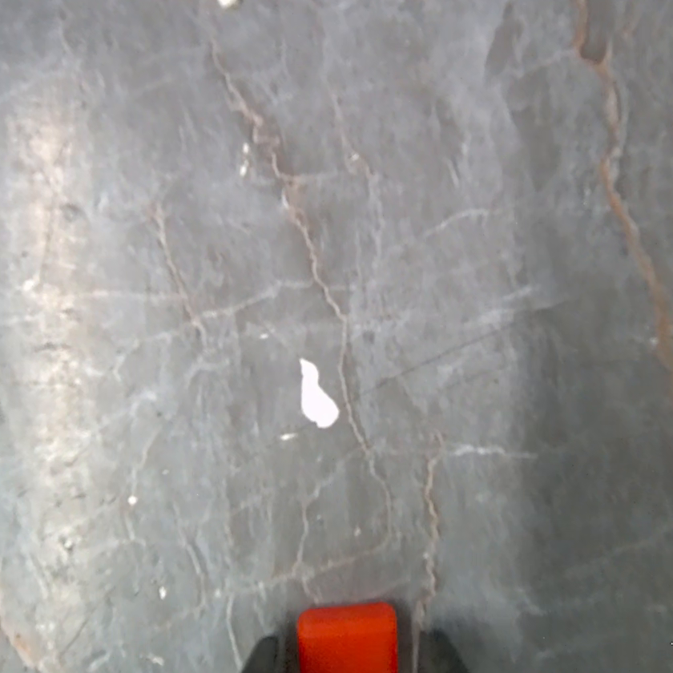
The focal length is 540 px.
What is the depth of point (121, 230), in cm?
9.1
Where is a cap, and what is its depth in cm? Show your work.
Position in the image: (348, 663)
Opposite edges: (300, 670), (398, 660)
Size in the image = sqrt((398 - 300)^2 + (670 - 660)^2) = 99 px
True size: about 1.7 cm
Distance = focal length * true size / size in the image = 540 * 1.7 / 99 = 9.3 cm
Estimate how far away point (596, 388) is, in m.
0.098
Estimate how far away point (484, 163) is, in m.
0.094
